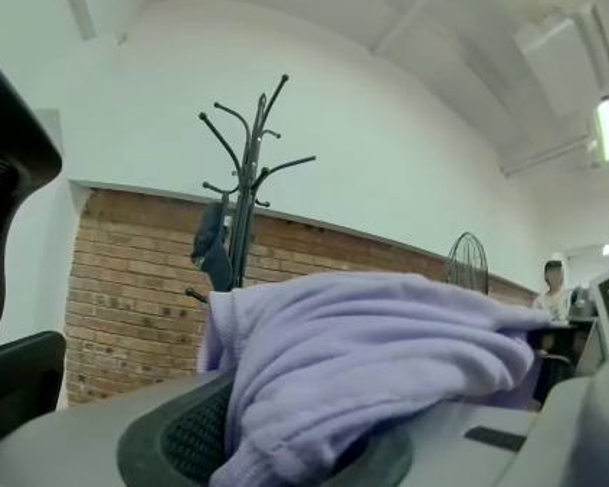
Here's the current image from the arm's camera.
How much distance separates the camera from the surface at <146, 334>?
About 29.0 inches.

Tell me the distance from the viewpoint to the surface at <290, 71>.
About 45.1 inches.

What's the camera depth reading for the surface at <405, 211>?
About 51.6 inches.

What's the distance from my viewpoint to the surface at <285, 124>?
About 41.5 inches.

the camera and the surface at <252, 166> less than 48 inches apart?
Yes.

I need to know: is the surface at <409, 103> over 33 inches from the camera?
Yes.

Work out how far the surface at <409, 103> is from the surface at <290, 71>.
About 40.6 inches.

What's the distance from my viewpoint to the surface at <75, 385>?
About 20.6 inches.

